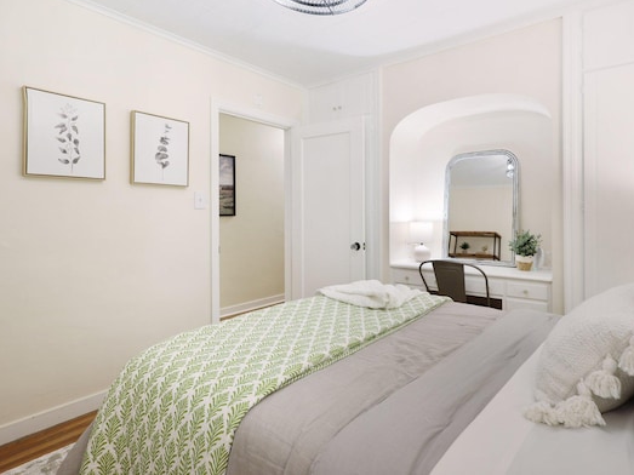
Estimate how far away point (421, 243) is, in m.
3.639
